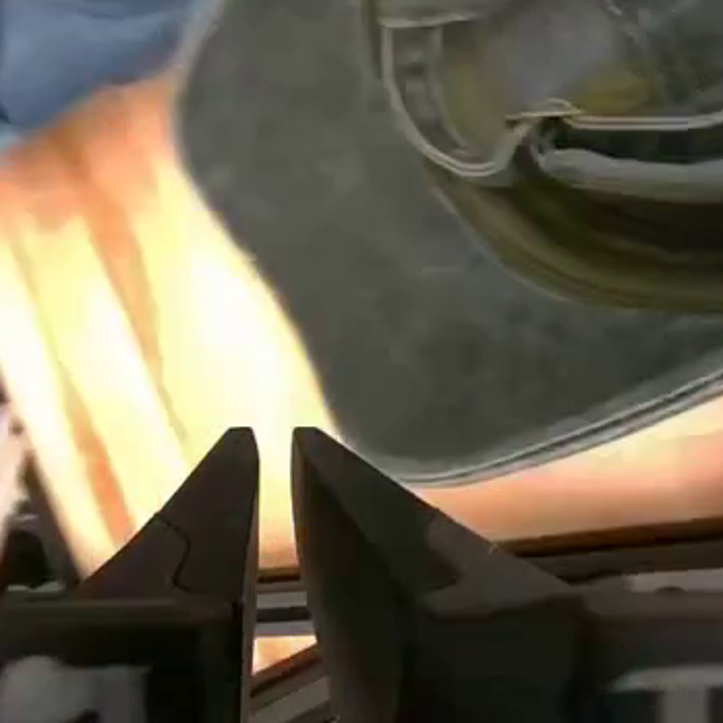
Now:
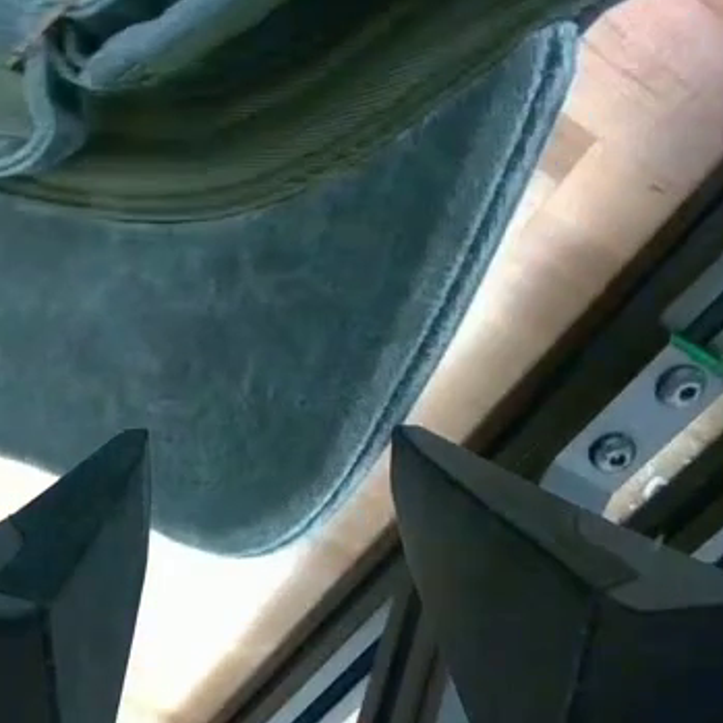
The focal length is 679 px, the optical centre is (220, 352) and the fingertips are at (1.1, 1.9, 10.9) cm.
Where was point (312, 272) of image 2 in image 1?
[567, 352]
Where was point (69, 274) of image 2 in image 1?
[425, 249]
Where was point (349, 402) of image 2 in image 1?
[519, 430]
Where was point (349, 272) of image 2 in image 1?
[586, 366]
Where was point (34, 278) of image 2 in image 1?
[404, 236]
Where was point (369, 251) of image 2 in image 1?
[608, 364]
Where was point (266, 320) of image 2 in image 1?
[515, 356]
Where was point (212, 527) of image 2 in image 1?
[373, 444]
